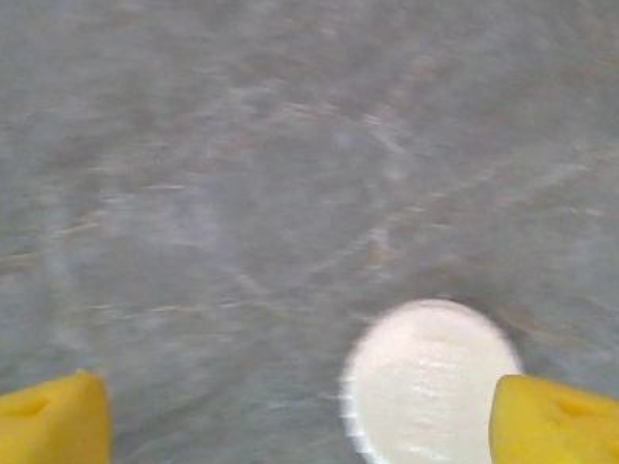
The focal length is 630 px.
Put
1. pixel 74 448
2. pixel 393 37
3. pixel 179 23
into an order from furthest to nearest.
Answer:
pixel 179 23, pixel 393 37, pixel 74 448

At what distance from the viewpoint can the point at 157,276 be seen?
253 mm

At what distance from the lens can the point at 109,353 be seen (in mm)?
254

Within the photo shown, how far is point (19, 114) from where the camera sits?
0.28 metres

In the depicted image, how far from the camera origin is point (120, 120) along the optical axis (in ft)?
0.87

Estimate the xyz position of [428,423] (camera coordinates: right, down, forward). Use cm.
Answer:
(2.7, 4.3, 14.4)

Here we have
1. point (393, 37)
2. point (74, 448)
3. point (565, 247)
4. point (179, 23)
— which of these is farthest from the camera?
point (179, 23)

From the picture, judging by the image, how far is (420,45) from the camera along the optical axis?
0.24 metres

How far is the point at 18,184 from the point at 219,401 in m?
0.13

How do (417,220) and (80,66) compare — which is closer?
(417,220)

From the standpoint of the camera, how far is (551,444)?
7.7 cm

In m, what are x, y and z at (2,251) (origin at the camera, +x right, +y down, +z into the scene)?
(-0.134, 0.008, 0.270)

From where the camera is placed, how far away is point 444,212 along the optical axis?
23.1cm

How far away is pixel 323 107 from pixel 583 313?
12.1cm

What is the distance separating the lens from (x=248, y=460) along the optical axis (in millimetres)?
237

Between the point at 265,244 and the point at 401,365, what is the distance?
0.11 metres

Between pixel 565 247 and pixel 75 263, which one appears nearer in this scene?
pixel 565 247

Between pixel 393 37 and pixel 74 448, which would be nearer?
pixel 74 448

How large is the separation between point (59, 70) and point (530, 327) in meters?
0.22

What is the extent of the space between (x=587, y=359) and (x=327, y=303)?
91mm

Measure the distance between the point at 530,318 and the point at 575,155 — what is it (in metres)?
0.06

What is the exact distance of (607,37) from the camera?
0.23 m

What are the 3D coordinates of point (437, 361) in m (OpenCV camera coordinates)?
(0.029, 0.029, 0.145)
